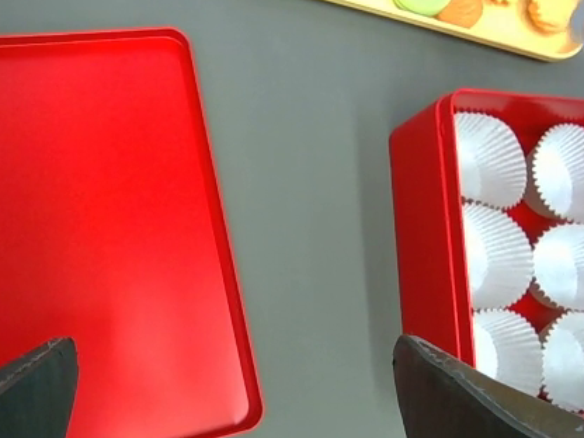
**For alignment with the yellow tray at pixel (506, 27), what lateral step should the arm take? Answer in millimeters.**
It's 205 mm right.

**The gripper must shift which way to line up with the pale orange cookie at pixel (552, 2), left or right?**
That's right.

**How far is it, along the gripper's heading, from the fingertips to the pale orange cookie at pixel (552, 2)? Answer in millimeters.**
342 mm from the fingertips.

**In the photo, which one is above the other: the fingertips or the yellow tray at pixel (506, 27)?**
In the photo, the yellow tray at pixel (506, 27) is above the fingertips.

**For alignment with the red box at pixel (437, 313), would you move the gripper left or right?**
Right!

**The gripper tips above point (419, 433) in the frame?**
Yes.

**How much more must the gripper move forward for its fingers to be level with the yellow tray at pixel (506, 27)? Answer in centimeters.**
Approx. 33.2 cm.

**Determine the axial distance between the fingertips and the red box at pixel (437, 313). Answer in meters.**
0.113 m.

